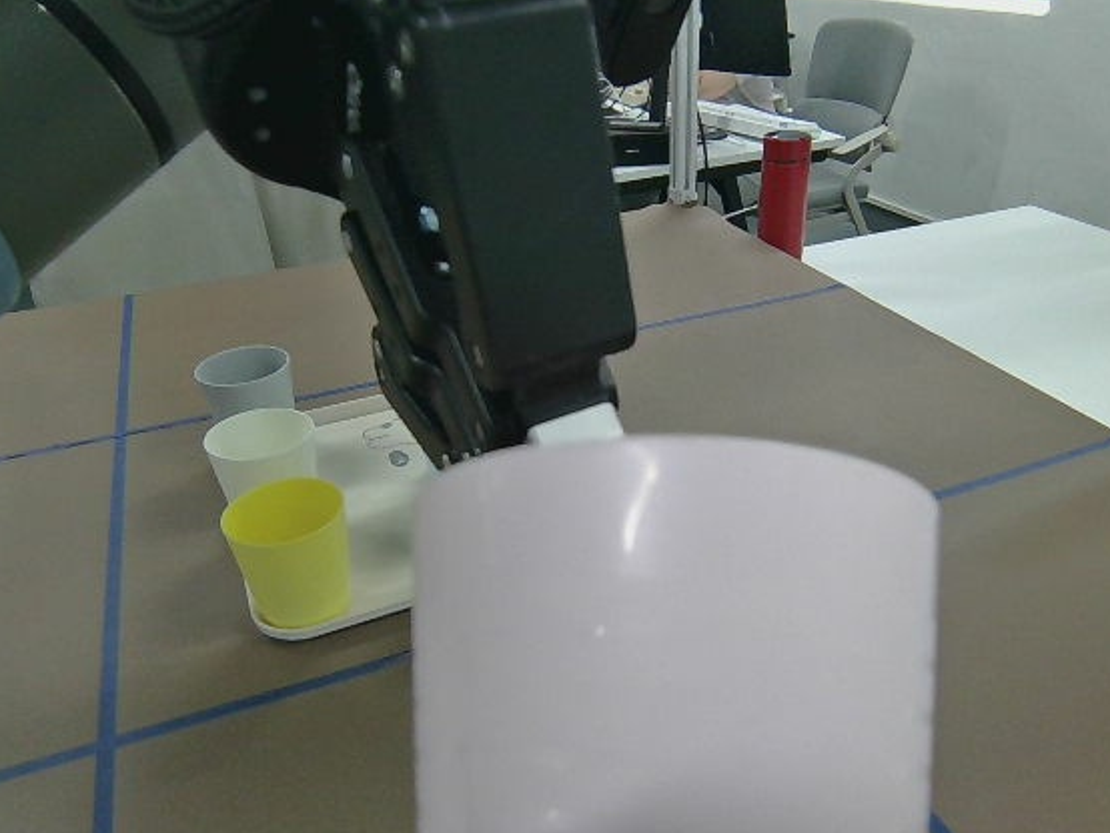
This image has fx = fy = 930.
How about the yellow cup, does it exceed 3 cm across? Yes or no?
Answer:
yes
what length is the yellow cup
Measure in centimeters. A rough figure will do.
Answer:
approximately 10 cm
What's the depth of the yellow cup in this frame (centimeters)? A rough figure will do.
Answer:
approximately 62 cm
